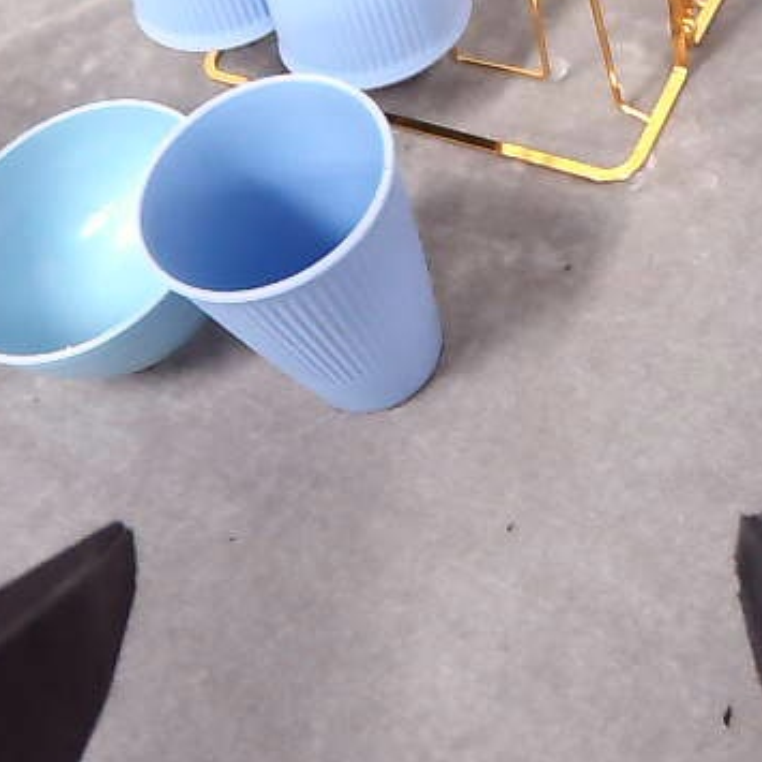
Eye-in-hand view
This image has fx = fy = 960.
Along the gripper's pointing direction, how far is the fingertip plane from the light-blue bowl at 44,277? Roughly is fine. 0.28 metres in the pointing direction.
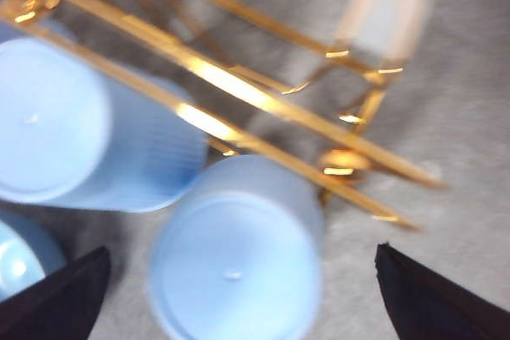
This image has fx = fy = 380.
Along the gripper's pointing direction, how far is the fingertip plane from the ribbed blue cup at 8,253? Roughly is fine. 0.14 metres in the pointing direction.
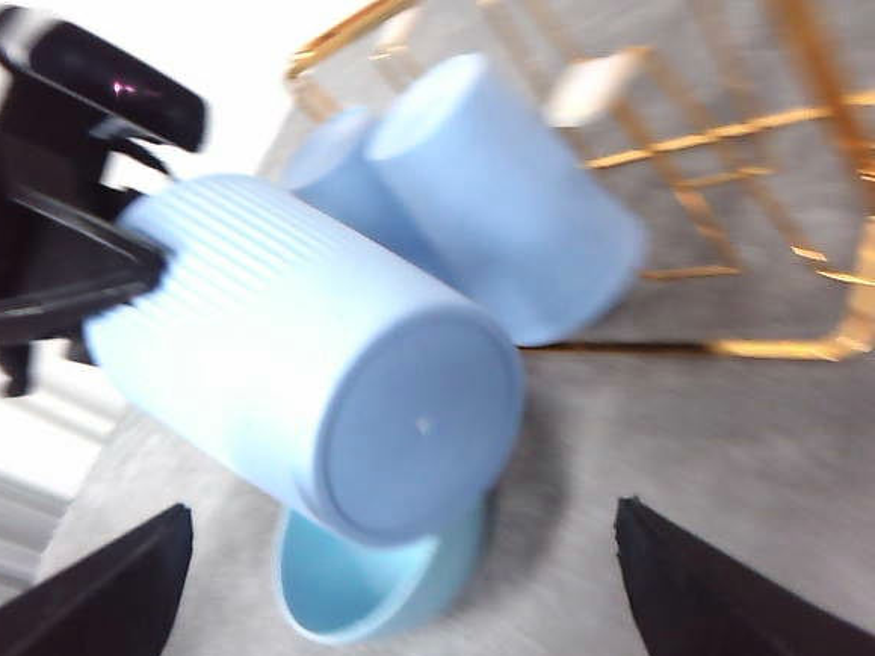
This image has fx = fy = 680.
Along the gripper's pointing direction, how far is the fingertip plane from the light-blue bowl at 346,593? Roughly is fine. 0.17 metres in the pointing direction.
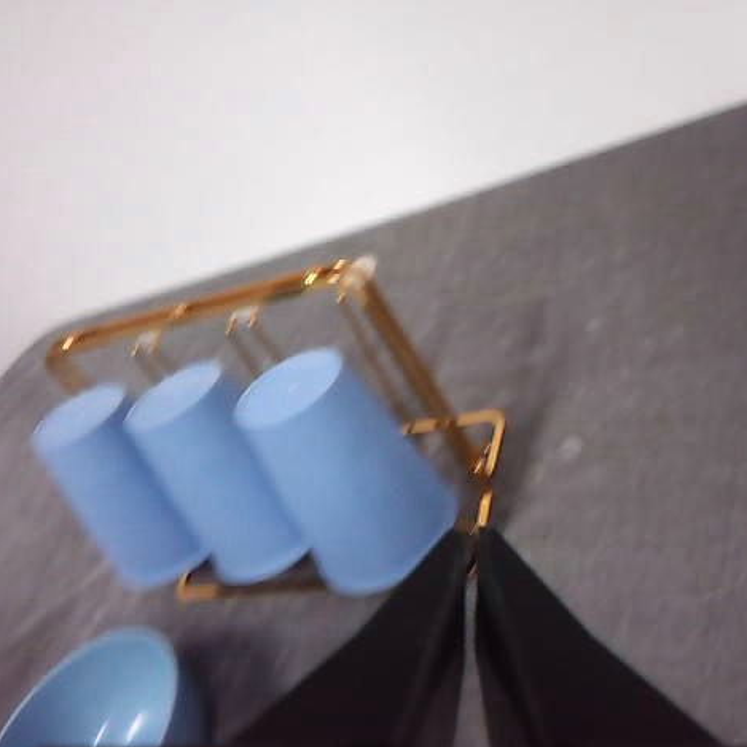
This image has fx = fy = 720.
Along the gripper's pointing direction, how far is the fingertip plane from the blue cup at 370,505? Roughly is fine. 0.19 metres in the pointing direction.
